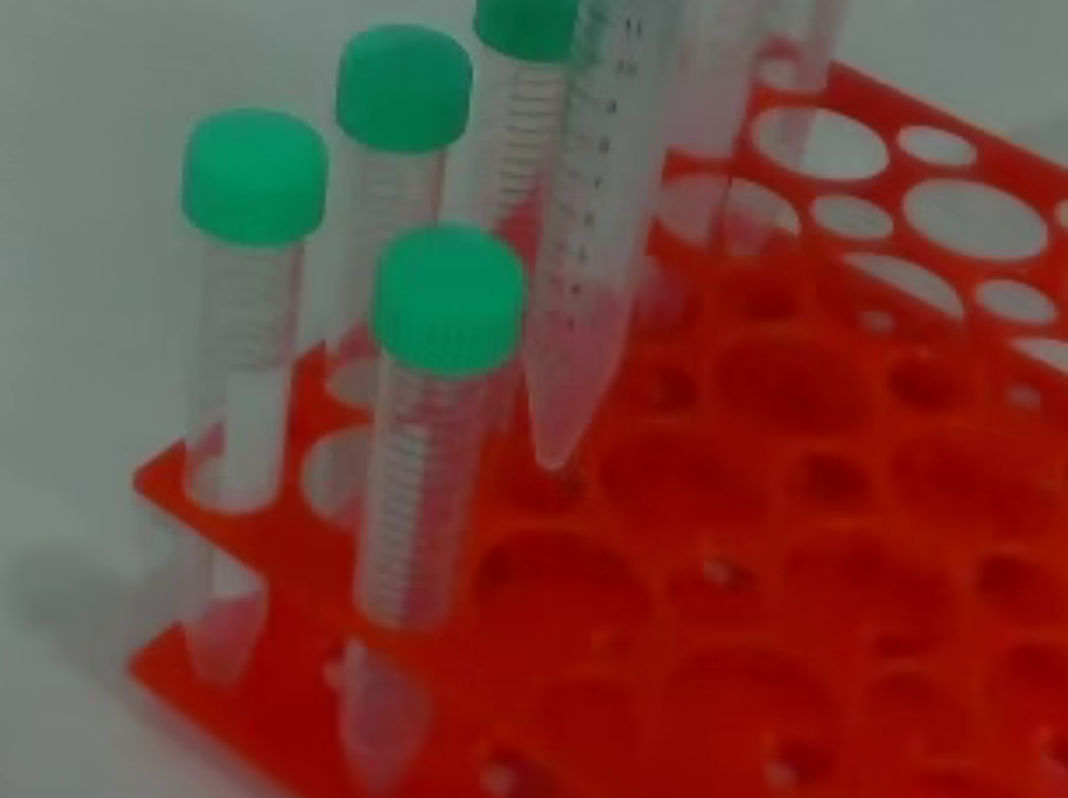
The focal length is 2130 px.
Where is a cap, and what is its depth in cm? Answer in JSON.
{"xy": [449, 285], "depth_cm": 28.3}
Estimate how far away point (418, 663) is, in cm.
31.9
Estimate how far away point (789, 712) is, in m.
0.348
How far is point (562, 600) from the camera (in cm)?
35.8
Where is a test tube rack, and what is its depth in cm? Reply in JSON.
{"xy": [992, 516], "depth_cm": 38.0}
